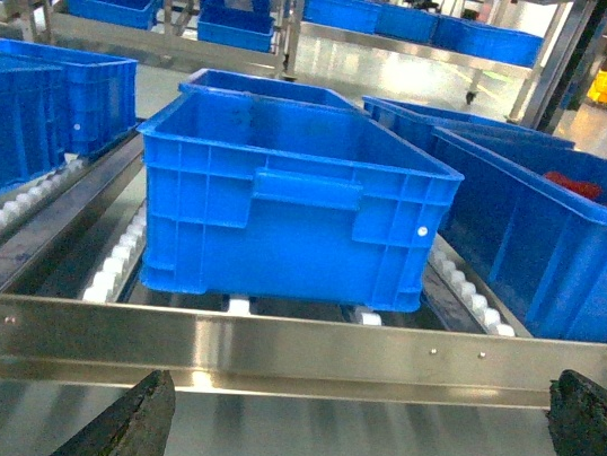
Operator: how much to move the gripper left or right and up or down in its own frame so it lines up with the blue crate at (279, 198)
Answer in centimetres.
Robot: Left 3.8 cm / down 7.6 cm.
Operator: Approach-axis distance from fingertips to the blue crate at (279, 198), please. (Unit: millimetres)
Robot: 329 mm.
